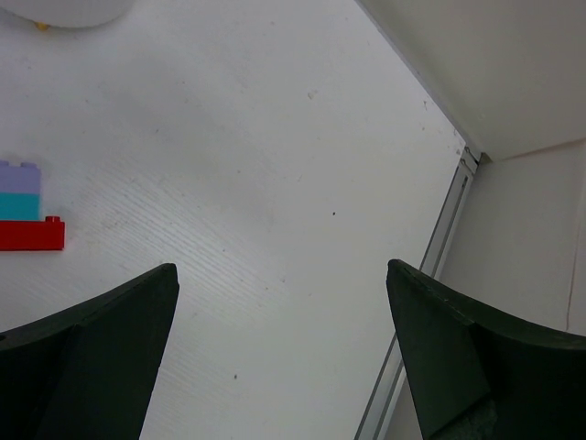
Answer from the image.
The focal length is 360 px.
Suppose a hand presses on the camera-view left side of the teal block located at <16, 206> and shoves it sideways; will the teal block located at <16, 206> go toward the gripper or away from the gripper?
toward the gripper
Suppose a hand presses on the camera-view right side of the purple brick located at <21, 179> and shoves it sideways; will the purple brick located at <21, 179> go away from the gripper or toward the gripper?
away from the gripper
